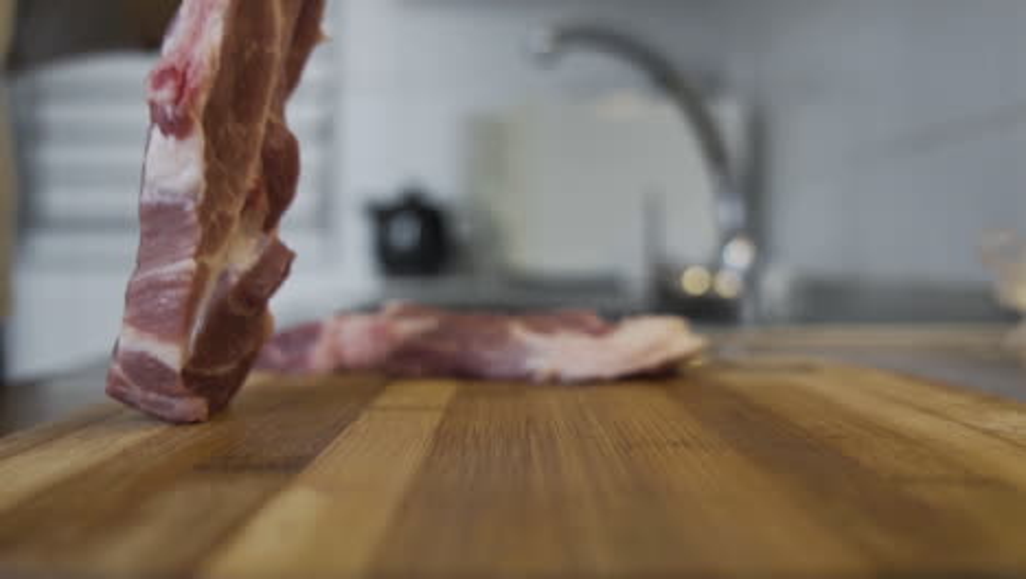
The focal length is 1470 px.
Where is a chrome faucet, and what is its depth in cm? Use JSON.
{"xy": [709, 139], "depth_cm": 149.0}
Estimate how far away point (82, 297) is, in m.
2.12
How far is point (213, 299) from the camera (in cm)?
92.8
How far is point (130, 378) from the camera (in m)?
0.92
